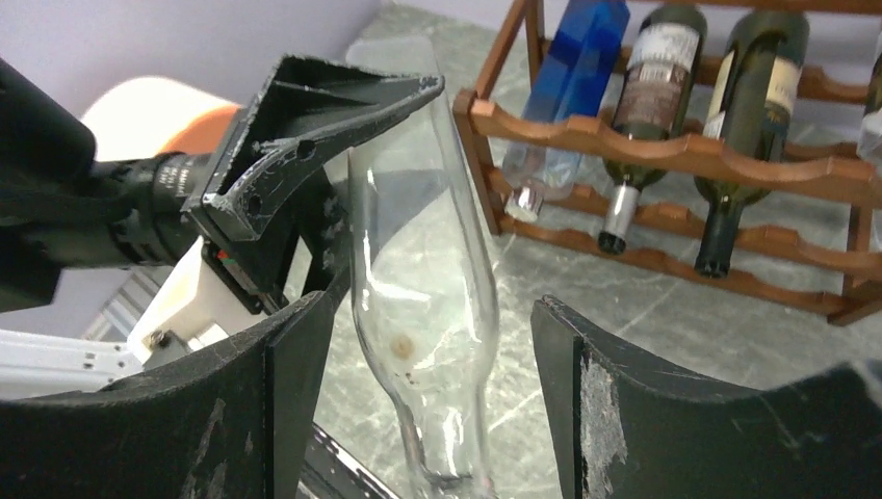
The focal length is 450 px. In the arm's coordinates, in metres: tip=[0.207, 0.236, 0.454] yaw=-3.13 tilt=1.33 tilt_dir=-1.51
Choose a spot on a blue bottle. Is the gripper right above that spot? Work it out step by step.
Blue bottle: pixel (540, 168)
Spot straight below the gripper: (452, 330)
Gap right in the image ≈ 0.045 m
Gap up in the image ≈ 0.224 m
Image right, in the arm's axes = (cos(yaw), sin(yaw)) = (cos(-3.13), sin(-3.13)) = (-1.000, -0.012)
Image up, in the arm's axes = (-sin(yaw), cos(yaw)) = (0.012, -1.000)
Move = gap right × image right + gap up × image up = 0.045 × (-1.000, -0.012) + 0.224 × (0.012, -1.000) = (-0.042, -0.225) m
New position = tip + move = (0.207, 0.236) + (-0.042, -0.225) = (0.165, 0.011) m
Distance to move = √((-0.042)² + (-0.225)²) = 0.229 m
Lined up (within 0.02 m)? 0.229 ≥ 0.02, so no
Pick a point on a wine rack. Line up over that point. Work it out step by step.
Wine rack: pixel (825, 174)
Spot straight below the gripper: (452, 330)
Gap right in the image ≈ 0.247 m
Gap up in the image ≈ 0.143 m
Image right, in the arm's axes = (cos(yaw), sin(yaw)) = (cos(-3.13), sin(-3.13)) = (-1.000, -0.012)
Image up, in the arm's axes = (-sin(yaw), cos(yaw)) = (0.012, -1.000)
Move = gap right × image right + gap up × image up = 0.247 × (-1.000, -0.012) + 0.143 × (0.012, -1.000) = (-0.245, -0.146) m
New position = tip + move = (0.207, 0.236) + (-0.245, -0.146) = (-0.038, 0.090) m
Distance to move = √((-0.245)² + (-0.146)²) = 0.285 m
Lined up before moving (within 0.02 m)? 0.285 ≥ 0.02, so no
